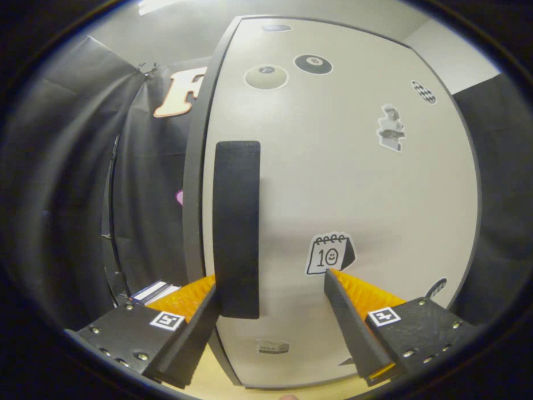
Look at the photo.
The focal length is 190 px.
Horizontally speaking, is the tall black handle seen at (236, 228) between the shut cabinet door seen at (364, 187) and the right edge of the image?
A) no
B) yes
A) no
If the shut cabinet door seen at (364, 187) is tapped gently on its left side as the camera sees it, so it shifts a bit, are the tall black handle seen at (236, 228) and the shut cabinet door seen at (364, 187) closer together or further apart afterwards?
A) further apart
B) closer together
A) further apart
